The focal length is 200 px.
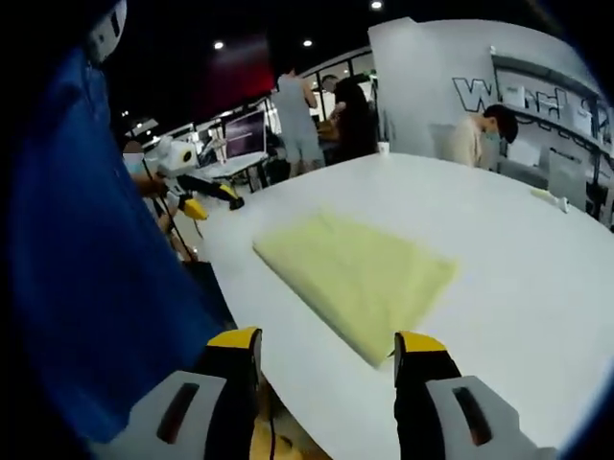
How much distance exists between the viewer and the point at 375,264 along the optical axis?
1.113ft

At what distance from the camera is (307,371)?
20.1cm

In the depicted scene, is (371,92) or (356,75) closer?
(371,92)

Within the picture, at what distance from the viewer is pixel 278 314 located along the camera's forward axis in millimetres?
281

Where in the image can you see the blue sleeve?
(96,268)

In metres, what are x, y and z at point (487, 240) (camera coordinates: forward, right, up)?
(0.329, 0.370, -0.002)

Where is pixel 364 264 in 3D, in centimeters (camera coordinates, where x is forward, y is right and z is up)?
(34.4, 8.0, -4.5)

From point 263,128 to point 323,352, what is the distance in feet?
3.172

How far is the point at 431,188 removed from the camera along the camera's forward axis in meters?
0.598

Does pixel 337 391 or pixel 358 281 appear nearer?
pixel 337 391

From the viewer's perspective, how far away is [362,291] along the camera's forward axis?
29.3 centimetres

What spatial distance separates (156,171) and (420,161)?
113.3 centimetres

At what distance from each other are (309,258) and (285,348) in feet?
0.609

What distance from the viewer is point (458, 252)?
322 mm

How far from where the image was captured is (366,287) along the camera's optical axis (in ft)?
0.981

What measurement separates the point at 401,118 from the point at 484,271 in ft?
8.983

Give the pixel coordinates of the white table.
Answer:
(518, 240)

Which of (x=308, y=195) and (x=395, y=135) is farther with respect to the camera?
(x=395, y=135)

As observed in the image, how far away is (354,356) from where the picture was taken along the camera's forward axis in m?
0.209
